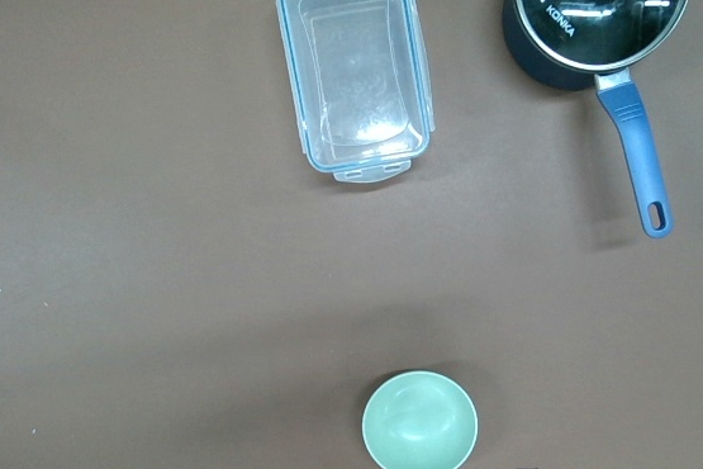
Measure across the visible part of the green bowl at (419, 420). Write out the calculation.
True span ≈ 13.6 cm
Opposite edges: (362, 426), (476, 426)
Span in pixels = 476 − 362 = 114 px
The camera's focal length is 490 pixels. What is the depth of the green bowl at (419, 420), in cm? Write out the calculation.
Depth = focal length × true span ÷ span in pixels = 490 × 13.6 ÷ 114 = 58.5 cm
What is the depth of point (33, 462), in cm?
63.4
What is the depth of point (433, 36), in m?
0.556
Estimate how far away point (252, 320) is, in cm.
60.4
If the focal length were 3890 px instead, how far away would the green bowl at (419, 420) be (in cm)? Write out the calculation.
Depth = focal length × true span ÷ span in pixels = 3890 × 13.6 ÷ 114 = 464.1 cm
